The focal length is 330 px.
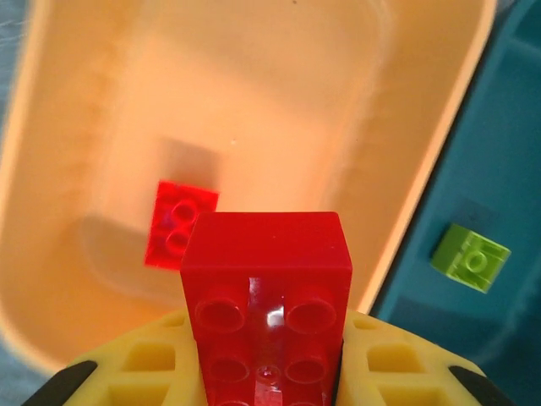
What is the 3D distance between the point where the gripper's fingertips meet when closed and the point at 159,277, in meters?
0.13

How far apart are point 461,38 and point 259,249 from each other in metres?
0.14

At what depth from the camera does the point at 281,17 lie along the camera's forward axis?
0.18 meters

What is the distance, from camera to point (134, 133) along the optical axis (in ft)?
0.60

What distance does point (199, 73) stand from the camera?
18.1 cm

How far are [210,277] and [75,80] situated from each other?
0.432 ft

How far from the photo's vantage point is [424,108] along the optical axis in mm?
153

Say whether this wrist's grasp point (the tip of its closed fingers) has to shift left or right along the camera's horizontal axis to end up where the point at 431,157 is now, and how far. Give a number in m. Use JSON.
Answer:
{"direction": "right", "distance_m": 0.071}

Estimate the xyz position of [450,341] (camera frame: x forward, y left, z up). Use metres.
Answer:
(0.245, -0.137, -0.102)

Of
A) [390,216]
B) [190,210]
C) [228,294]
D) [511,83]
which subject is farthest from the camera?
[511,83]

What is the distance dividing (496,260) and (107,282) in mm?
242

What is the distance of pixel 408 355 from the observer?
6.5cm

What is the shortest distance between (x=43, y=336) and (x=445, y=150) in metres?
0.20

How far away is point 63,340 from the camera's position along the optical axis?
0.15m

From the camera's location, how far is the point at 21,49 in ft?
0.56

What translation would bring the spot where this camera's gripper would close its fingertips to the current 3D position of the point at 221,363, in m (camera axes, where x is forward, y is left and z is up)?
(-0.030, 0.010, 0.004)

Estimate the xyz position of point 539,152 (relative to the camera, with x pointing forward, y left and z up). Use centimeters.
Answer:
(22.2, -18.4, 3.4)

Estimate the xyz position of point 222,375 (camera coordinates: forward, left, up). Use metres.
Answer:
(0.066, 0.009, -0.034)

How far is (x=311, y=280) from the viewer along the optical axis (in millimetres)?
61

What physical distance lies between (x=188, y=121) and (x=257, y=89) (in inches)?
1.68

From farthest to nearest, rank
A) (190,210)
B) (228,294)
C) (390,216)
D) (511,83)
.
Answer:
(511,83) → (190,210) → (390,216) → (228,294)

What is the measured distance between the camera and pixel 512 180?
8.80 inches

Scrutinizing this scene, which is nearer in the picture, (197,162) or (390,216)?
(390,216)

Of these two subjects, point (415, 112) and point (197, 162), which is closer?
point (415, 112)

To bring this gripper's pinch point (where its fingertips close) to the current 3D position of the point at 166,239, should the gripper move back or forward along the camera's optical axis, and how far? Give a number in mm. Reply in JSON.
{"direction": "forward", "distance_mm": 83}

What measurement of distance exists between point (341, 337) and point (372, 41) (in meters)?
0.18

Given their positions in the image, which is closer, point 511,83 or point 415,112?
point 415,112
